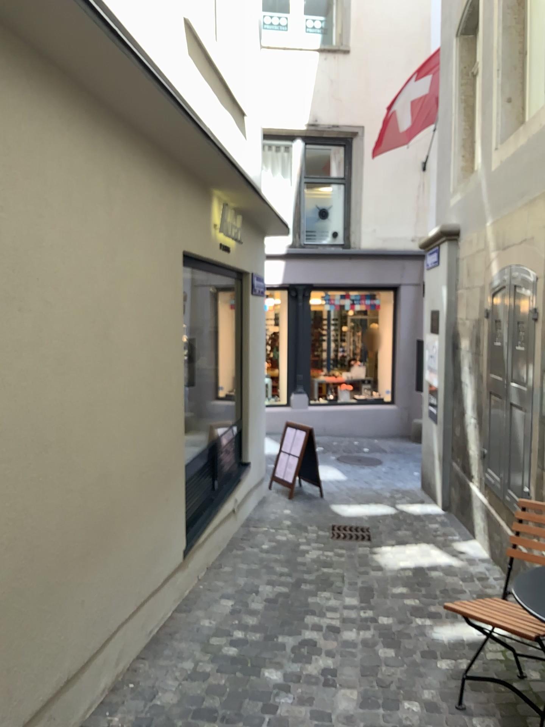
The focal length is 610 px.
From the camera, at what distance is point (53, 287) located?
220 centimetres

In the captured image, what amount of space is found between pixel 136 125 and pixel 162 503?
6.60 ft

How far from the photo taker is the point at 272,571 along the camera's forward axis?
175 inches

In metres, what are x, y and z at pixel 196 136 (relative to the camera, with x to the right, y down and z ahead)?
(-0.38, -1.09, 2.97)

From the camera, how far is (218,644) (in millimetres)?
3273

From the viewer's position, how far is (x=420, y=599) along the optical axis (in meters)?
3.97

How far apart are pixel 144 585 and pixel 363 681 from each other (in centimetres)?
121

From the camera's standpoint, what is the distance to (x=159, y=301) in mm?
3314

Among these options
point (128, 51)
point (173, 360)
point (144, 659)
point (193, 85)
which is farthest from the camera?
point (193, 85)

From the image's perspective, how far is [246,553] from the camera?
480cm

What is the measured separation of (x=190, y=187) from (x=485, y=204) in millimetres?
2391

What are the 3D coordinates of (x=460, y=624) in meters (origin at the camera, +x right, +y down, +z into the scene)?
(1.06, 1.50, 3.49)

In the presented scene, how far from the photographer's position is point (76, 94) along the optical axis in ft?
7.71

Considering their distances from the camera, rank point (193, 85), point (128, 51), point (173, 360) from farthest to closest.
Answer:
point (193, 85), point (173, 360), point (128, 51)

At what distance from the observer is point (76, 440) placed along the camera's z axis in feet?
7.89

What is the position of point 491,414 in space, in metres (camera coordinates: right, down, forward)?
(1.70, 0.42, 4.77)

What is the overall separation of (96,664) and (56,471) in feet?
3.18

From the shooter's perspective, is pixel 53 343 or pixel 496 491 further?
pixel 496 491

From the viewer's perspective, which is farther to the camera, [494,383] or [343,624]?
[494,383]

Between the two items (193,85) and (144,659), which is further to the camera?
(193,85)

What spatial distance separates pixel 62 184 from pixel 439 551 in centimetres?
406

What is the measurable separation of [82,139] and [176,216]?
122cm

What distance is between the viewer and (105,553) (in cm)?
270
